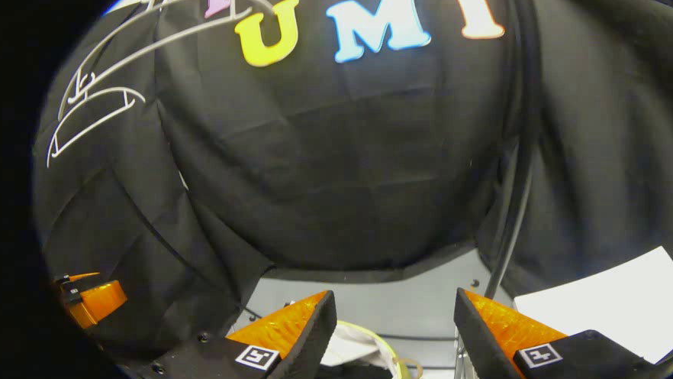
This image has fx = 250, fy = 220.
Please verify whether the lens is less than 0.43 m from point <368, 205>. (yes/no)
No
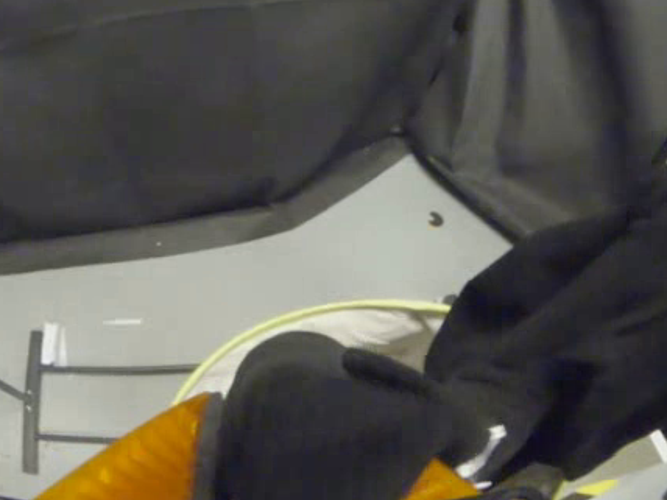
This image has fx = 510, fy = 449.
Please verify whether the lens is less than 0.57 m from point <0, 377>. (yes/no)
No
